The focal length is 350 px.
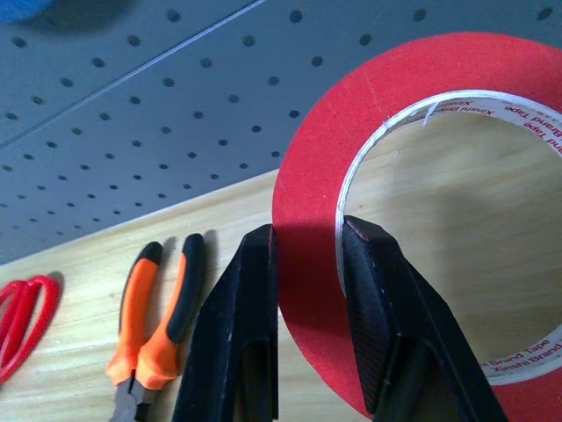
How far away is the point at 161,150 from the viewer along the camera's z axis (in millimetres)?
224

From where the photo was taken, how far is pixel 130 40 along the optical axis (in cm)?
16.4

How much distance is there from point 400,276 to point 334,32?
0.437 ft

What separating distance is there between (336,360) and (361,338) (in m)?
0.020

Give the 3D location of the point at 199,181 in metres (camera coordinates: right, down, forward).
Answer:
(-0.055, -0.021, 0.248)

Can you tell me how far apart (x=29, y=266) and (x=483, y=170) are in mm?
375

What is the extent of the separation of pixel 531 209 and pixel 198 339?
0.146 metres

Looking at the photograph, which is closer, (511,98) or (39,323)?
(511,98)

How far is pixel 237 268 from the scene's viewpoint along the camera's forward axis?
0.076m

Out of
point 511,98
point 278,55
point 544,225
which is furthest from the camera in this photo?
point 278,55

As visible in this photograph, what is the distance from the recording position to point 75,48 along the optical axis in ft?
0.547

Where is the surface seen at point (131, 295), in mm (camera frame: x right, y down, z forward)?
(-91, 53, 217)

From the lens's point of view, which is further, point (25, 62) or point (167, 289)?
point (167, 289)

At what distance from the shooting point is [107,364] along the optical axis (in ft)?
0.642

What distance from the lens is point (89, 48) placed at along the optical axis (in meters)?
0.167

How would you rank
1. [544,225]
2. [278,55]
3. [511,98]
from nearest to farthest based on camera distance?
[511,98], [544,225], [278,55]

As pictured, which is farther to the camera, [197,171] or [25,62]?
[197,171]

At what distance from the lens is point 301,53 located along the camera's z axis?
170 millimetres

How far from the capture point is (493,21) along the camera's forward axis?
0.157 metres

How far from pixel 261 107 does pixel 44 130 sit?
133 mm

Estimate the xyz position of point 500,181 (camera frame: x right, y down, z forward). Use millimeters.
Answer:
(100, -13, 154)

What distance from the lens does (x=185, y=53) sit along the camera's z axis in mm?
170

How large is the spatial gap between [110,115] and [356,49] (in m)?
0.141
